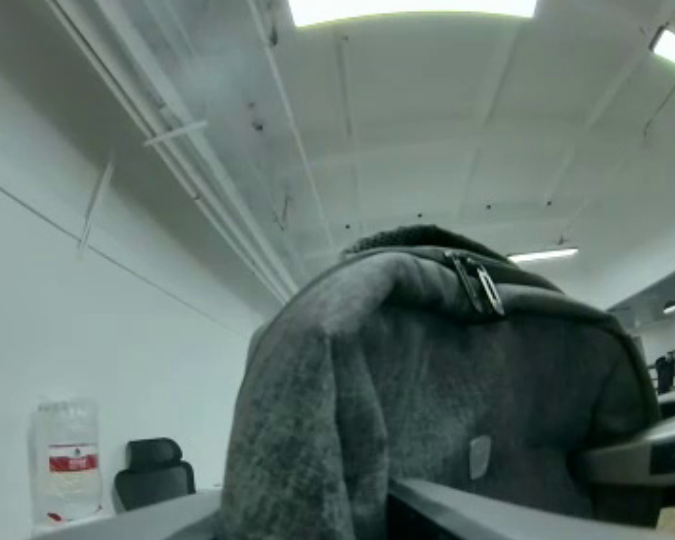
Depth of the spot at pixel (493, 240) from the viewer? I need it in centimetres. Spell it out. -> four hundred twenty-three centimetres
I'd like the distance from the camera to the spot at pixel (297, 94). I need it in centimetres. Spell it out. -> two hundred twenty-nine centimetres
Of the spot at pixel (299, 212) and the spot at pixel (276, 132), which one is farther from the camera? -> the spot at pixel (299, 212)
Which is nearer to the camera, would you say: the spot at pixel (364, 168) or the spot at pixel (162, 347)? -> the spot at pixel (162, 347)
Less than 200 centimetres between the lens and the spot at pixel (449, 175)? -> no
